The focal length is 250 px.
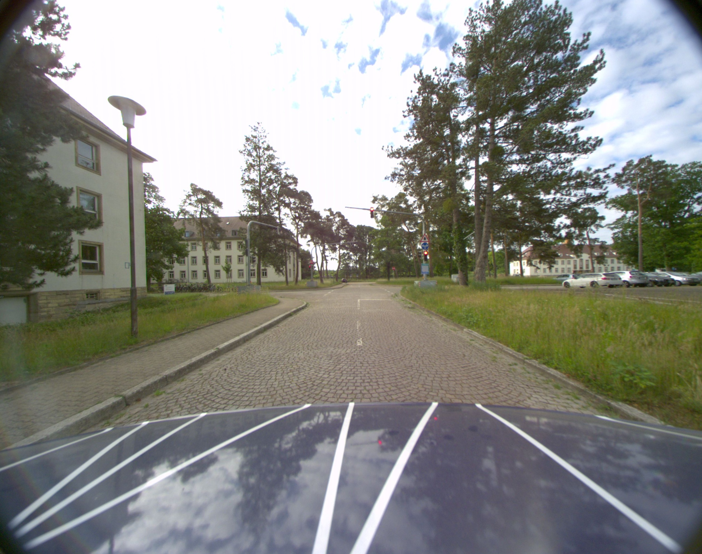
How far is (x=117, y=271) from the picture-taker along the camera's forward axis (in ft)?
60.4

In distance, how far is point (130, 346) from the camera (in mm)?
5382

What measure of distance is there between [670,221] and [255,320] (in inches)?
3785

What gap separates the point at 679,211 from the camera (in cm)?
5897

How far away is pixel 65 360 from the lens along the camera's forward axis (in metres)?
4.49

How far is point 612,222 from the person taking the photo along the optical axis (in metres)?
68.2

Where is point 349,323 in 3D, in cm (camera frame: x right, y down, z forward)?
(-10, 153, 867)

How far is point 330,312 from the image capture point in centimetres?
1174

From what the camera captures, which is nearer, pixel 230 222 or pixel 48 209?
pixel 48 209

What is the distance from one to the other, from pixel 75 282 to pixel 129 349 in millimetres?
16565

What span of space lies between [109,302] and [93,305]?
104 cm

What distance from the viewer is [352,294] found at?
900 inches

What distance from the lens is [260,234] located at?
33322 millimetres

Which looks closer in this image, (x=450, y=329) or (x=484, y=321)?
(x=484, y=321)

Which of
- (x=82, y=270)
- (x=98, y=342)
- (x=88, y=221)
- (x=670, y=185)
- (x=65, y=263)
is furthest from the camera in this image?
(x=670, y=185)

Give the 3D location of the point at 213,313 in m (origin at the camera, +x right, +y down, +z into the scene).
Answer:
(-5.48, 1.33, 9.71)

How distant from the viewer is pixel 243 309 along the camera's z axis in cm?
1106

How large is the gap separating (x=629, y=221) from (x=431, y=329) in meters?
90.8

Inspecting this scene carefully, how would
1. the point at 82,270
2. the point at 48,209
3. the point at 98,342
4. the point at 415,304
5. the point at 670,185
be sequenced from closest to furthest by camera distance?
the point at 98,342
the point at 48,209
the point at 415,304
the point at 82,270
the point at 670,185

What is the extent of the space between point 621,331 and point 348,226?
58270 mm

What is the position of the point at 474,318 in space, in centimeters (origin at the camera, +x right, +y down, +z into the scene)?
(374, 120, 757)

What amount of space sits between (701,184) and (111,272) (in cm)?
10043
